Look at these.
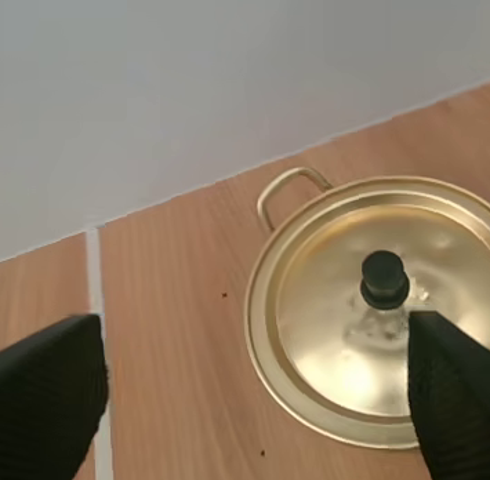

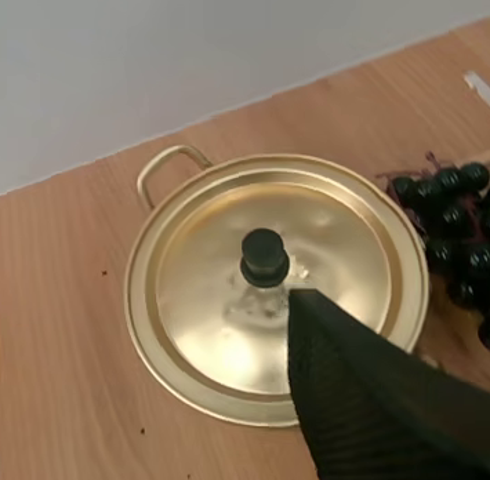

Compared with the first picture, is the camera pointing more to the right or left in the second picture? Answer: right
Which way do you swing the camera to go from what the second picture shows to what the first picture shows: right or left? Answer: left
